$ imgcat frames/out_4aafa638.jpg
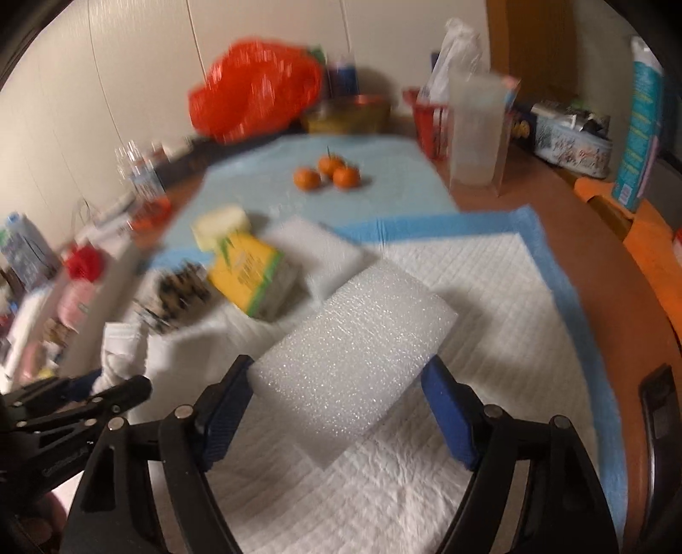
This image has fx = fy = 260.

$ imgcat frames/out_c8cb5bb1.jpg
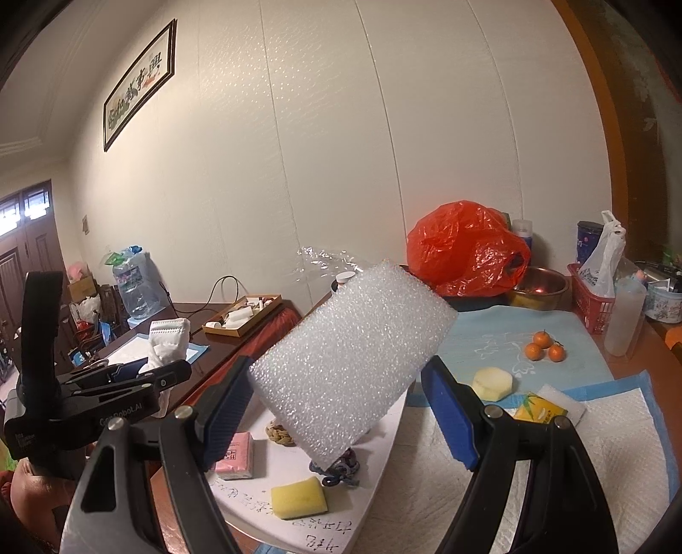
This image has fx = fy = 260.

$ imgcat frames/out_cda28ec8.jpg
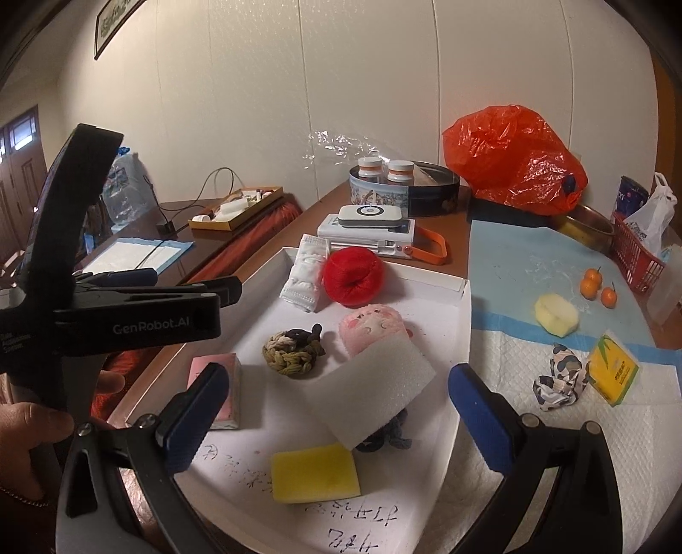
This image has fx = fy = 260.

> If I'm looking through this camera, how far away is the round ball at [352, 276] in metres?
0.287 metres
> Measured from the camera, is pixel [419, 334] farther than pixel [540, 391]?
yes
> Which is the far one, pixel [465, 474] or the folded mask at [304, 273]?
the folded mask at [304, 273]
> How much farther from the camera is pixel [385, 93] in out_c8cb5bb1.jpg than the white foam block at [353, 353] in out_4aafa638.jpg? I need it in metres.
0.539 metres
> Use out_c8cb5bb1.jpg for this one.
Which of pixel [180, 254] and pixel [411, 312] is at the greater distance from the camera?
pixel [180, 254]
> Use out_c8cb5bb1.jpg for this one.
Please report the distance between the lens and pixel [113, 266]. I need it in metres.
1.182 metres
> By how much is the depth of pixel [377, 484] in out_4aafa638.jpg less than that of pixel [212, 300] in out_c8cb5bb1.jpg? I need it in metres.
1.167 metres
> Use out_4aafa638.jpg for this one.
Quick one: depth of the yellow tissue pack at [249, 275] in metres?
0.183 metres
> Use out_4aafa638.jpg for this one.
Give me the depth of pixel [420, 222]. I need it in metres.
0.240 metres
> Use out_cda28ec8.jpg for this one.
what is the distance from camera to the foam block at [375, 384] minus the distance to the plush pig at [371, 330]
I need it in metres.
-0.055 metres
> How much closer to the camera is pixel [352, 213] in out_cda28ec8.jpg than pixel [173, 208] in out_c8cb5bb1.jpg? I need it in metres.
0.762 metres
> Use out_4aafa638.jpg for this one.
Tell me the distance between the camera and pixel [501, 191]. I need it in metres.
0.278 metres
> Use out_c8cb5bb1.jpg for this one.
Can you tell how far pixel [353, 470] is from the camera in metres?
0.269 metres
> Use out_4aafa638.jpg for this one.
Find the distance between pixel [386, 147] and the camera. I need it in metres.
0.396 metres
